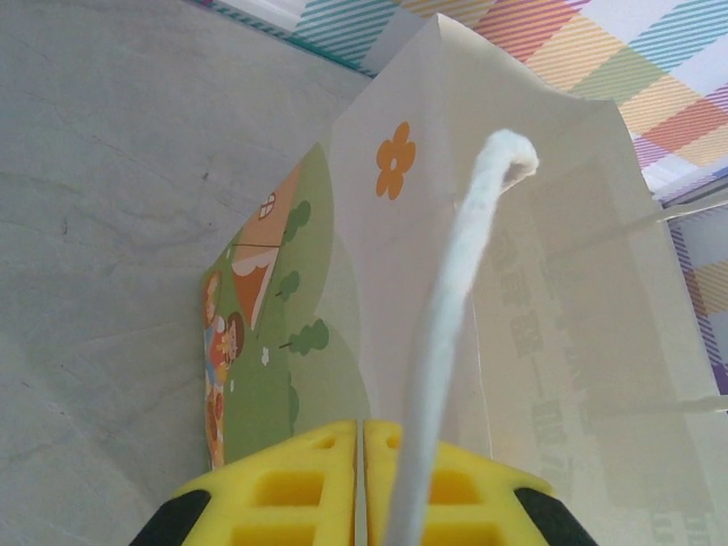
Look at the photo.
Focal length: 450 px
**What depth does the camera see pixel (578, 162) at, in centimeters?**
19.9 centimeters

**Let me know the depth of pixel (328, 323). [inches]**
6.6 inches

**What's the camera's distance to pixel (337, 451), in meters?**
0.075 meters

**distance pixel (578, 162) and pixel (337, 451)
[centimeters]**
17.9 centimeters

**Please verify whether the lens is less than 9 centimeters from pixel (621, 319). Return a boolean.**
false

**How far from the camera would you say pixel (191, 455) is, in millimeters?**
303 millimeters

